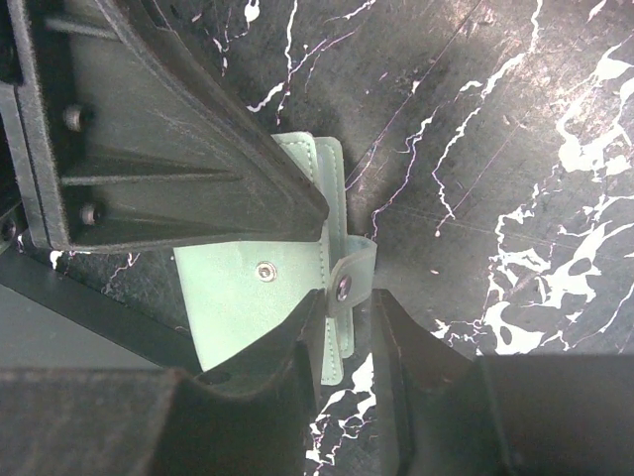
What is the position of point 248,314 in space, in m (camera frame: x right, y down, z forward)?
(-0.029, 0.032, 0.184)

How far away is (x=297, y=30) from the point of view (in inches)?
6.48

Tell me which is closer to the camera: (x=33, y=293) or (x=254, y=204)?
(x=254, y=204)

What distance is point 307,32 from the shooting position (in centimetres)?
16.4

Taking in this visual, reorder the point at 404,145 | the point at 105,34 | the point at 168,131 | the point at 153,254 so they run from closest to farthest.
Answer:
the point at 105,34 → the point at 168,131 → the point at 404,145 → the point at 153,254

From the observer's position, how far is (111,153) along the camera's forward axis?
0.132 meters

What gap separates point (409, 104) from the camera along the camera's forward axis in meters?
0.162

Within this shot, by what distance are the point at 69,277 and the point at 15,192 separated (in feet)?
0.443

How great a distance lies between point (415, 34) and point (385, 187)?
58 mm

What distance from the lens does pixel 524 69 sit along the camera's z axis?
14.6 cm

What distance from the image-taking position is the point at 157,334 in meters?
0.230

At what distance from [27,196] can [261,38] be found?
10.0 cm

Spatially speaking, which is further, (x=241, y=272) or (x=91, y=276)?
(x=91, y=276)

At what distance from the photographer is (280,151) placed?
0.493 feet

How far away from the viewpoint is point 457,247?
0.577 feet

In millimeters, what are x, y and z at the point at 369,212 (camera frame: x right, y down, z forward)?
(23, -11, 182)

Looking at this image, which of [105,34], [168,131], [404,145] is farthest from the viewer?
[404,145]

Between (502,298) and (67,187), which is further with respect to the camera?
(502,298)

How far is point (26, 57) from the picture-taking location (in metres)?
0.103

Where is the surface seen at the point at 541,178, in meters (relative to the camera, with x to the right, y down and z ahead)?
(0.085, -0.023, 0.157)

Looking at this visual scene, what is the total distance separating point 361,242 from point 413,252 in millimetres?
23

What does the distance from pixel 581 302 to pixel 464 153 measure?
80mm

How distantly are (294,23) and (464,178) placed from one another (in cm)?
8.8
